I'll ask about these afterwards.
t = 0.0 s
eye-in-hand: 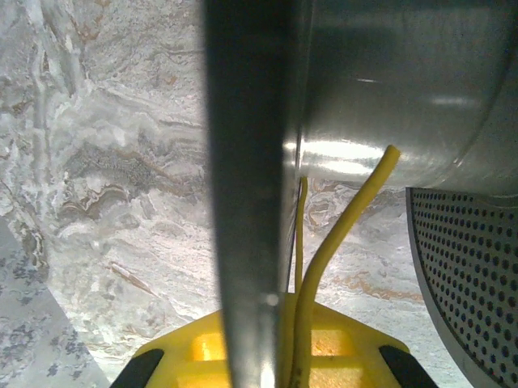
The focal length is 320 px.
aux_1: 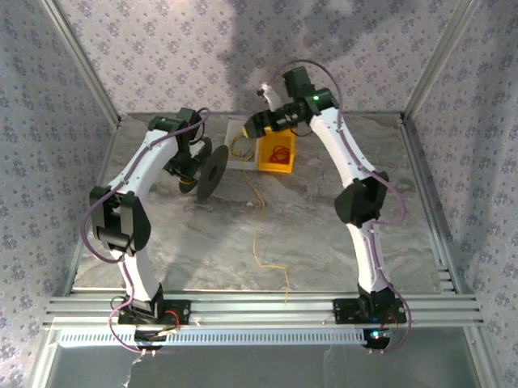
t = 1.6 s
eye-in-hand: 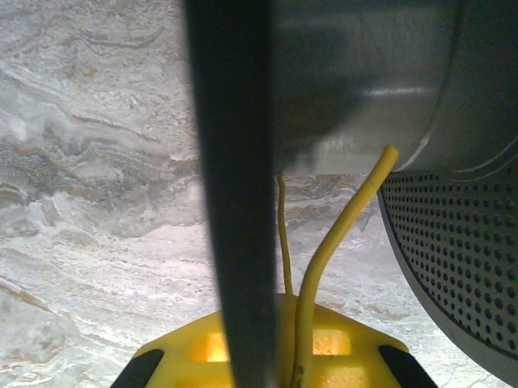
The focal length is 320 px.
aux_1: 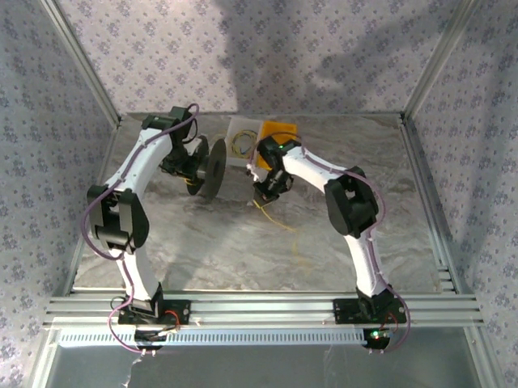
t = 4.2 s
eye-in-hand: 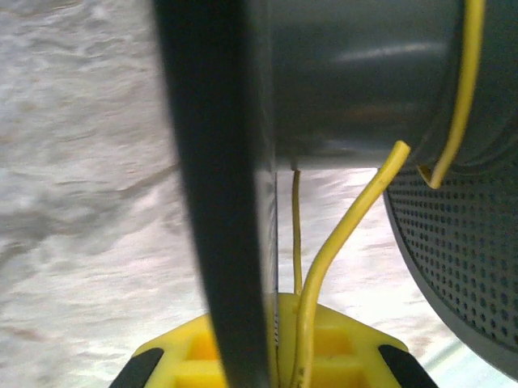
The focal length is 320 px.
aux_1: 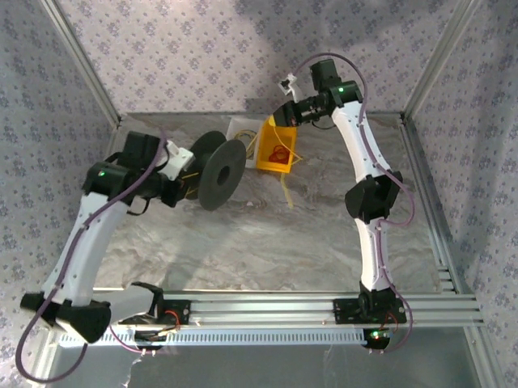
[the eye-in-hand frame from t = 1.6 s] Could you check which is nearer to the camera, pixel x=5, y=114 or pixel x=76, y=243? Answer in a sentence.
Comparing pixel x=5, y=114 and pixel x=76, y=243, the smaller distance from the camera belongs to pixel x=5, y=114.
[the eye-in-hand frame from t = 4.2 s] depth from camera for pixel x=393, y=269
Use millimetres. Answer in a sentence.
Looking through the camera, pixel x=393, y=269 is about 350 mm away.
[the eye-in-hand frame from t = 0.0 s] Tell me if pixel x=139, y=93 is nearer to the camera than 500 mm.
Yes.
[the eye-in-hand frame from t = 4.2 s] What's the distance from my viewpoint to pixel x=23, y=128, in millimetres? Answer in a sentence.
The depth of pixel x=23, y=128 is 358 mm.
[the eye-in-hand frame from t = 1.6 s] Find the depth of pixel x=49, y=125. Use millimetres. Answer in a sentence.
Measured from the camera, pixel x=49, y=125 is 212 mm away.
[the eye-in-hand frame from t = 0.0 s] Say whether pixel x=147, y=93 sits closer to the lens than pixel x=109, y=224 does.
Yes.
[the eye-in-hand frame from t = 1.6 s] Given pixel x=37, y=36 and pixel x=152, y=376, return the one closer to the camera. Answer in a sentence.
Of pixel x=37, y=36 and pixel x=152, y=376, the one in front from the camera's view is pixel x=152, y=376.
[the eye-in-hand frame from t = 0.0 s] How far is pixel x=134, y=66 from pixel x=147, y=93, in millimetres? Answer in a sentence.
Going straight from pixel x=134, y=66 to pixel x=147, y=93 covers 21 mm.
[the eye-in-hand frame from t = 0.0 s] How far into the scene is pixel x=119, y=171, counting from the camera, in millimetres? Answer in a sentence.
Seen from the camera, pixel x=119, y=171 lies at a depth of 265 mm.
